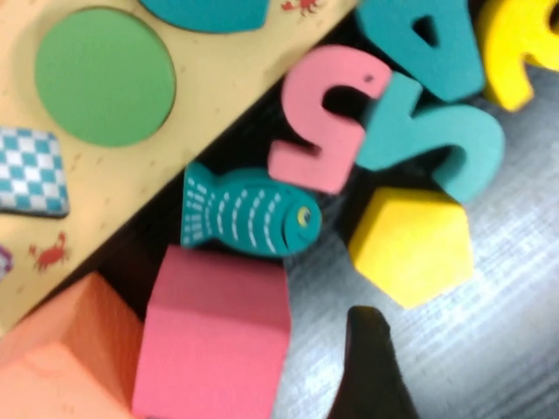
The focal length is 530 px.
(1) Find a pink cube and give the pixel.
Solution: x=213, y=336
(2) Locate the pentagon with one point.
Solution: x=410, y=246
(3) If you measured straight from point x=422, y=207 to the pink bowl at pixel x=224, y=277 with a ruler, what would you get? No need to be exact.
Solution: I can't spot any pink bowl.
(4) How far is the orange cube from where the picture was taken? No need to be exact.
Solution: Looks like 136 millimeters.
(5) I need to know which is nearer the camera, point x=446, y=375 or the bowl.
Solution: No bowl in view, so I can't say.
